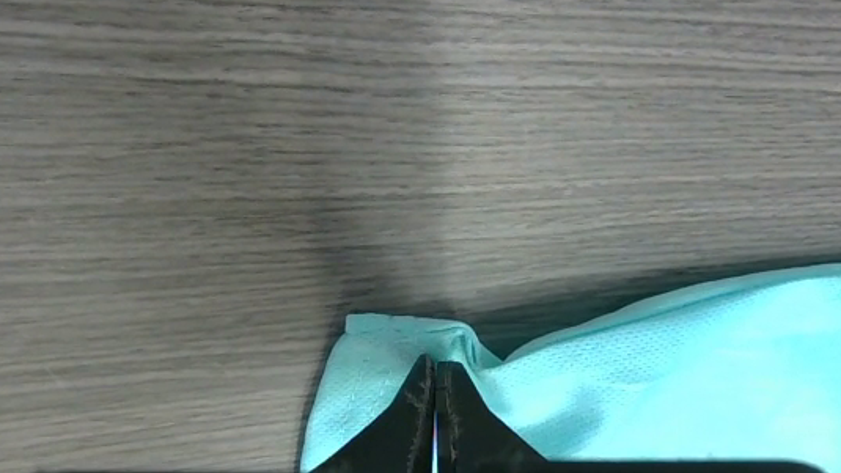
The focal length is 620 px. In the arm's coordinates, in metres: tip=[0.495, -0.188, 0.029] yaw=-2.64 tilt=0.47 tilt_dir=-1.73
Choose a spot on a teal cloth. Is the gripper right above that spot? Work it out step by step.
Teal cloth: at (819, 365)
Where the gripper would land: (428, 346)
Error right in the image ≈ 0.131 m
Error up in the image ≈ -0.031 m
Image right, in the arm's axes = (cos(yaw), sin(yaw)) = (cos(-2.64), sin(-2.64)) = (-0.877, -0.481)
Image up, in the arm's axes = (-sin(yaw), cos(yaw)) = (0.481, -0.877)
Move = error right × image right + error up × image up = 0.131 × (-0.877, -0.481) + (-0.031) × (0.481, -0.877) = (-0.130, -0.036) m
Goal = tip + move = (0.495, -0.188) + (-0.130, -0.036) = (0.365, -0.224) m
Length of the move = √((-0.130)² + (-0.036)²) = 0.135 m
Lined up (within 0.02 m)? 0.135 ≥ 0.02, so no
